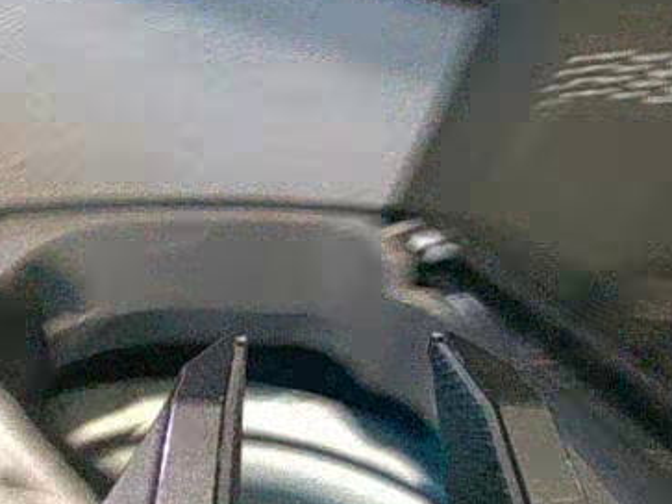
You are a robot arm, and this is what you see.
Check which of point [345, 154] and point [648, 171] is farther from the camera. point [345, 154]
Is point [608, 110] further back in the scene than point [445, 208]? no
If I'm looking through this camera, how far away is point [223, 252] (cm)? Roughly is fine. 44
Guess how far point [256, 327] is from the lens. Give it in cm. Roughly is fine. 46
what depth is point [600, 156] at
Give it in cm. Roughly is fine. 41
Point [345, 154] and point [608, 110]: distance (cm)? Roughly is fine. 27
